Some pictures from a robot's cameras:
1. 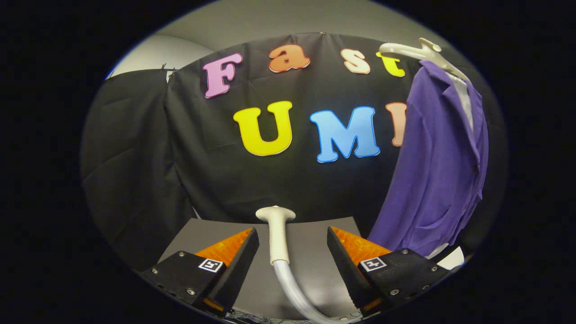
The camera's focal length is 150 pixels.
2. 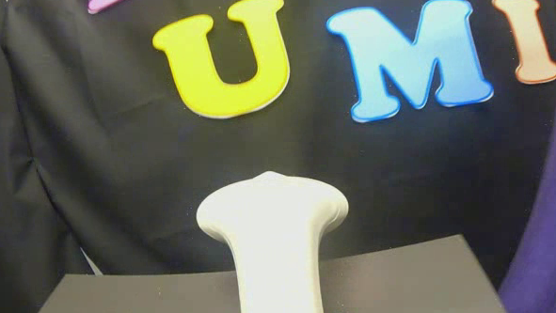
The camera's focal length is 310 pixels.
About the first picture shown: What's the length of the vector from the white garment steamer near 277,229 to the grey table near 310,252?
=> 94 mm.
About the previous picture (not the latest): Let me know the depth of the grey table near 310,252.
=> 251 mm.
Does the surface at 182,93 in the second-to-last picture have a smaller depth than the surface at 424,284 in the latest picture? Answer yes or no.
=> No.
